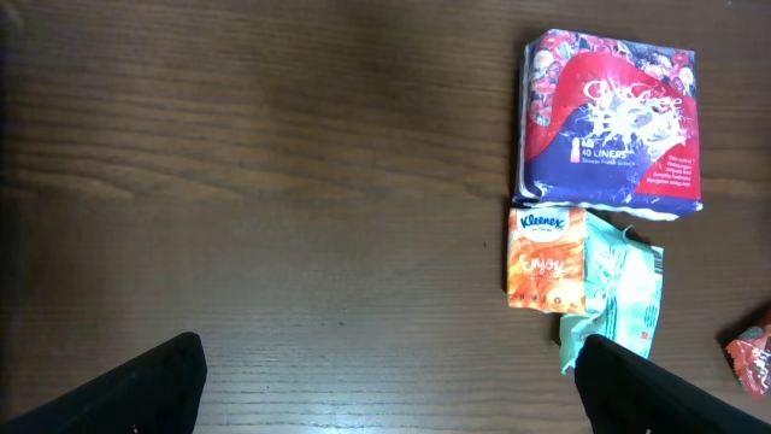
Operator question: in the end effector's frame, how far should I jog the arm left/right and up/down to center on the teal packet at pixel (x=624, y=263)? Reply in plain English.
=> To line the gripper up with the teal packet at pixel (x=624, y=263) in its own frame, it should move 6.8 in to the right and 3.3 in down.
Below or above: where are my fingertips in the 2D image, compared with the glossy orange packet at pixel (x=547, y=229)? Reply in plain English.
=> In the 2D image, the fingertips are below the glossy orange packet at pixel (x=547, y=229).
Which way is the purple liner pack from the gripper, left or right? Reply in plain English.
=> Relative to the end effector, the purple liner pack falls on the right.
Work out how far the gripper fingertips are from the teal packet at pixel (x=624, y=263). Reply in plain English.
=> Distance from the fingertips to the teal packet at pixel (x=624, y=263): 10.1 in.
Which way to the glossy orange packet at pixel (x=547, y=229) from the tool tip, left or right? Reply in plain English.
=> To grasp the glossy orange packet at pixel (x=547, y=229), the jaws have to slide right.
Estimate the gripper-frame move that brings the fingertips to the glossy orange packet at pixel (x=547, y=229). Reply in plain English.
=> The fingertips will meet the glossy orange packet at pixel (x=547, y=229) after a gripper-frame move of 4.5 in to the right, 2.3 in down and 7.0 in forward.
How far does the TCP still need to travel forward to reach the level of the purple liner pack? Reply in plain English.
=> The forward offset of the purple liner pack from the gripper's fingertips along the gripper's pointing direction is 7.6 in.
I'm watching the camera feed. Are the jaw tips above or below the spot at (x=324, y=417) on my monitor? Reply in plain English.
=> The jaw tips appear above the spot at (x=324, y=417) in the photo.
